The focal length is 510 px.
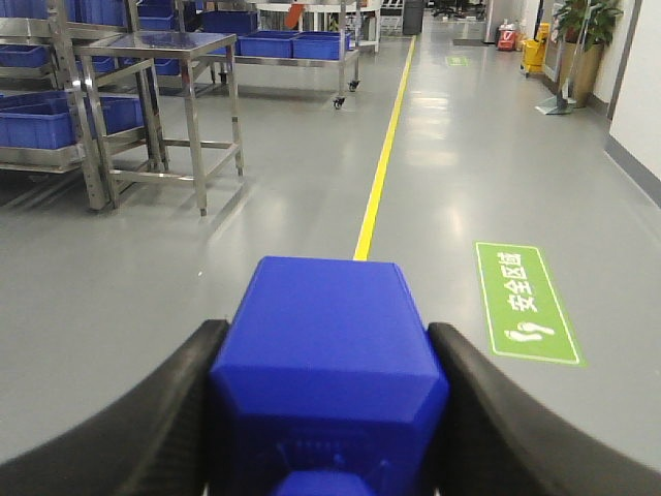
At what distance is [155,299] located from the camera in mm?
1868

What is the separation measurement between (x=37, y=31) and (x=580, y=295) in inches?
93.94

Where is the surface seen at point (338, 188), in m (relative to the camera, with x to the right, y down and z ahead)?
(0.036, -0.236, 2.810)

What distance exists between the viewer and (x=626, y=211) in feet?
8.461

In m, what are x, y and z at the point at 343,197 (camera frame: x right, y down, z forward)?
(0.062, -0.177, 2.698)

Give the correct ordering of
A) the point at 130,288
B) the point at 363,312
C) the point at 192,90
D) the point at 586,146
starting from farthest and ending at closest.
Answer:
1. the point at 586,146
2. the point at 192,90
3. the point at 130,288
4. the point at 363,312

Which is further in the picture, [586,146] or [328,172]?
[586,146]

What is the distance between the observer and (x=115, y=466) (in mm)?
64

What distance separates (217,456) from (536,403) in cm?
5.7

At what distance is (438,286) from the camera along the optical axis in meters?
1.957

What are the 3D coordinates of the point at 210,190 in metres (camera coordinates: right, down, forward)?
(-0.656, -0.220, 2.759)

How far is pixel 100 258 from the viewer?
2116 mm

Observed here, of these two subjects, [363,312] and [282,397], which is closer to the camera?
[282,397]

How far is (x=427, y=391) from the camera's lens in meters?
0.092

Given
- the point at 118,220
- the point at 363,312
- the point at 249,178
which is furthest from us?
the point at 249,178

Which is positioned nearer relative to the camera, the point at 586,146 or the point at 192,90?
the point at 192,90

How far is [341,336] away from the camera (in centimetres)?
10.4

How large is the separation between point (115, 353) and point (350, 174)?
1.772 m

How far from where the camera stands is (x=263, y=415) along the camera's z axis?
8.7 centimetres

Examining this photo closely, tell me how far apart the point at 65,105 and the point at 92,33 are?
366 millimetres

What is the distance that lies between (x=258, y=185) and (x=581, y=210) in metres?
1.686

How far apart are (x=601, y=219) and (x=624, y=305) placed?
0.744m

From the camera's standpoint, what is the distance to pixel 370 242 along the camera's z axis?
2.268 meters
